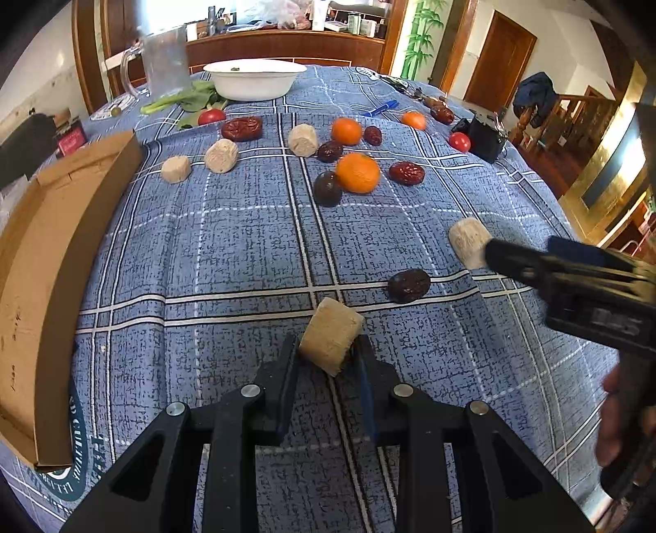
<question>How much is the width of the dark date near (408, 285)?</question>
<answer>19 mm.</answer>
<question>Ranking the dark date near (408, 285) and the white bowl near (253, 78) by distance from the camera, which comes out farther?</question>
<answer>The white bowl.</answer>
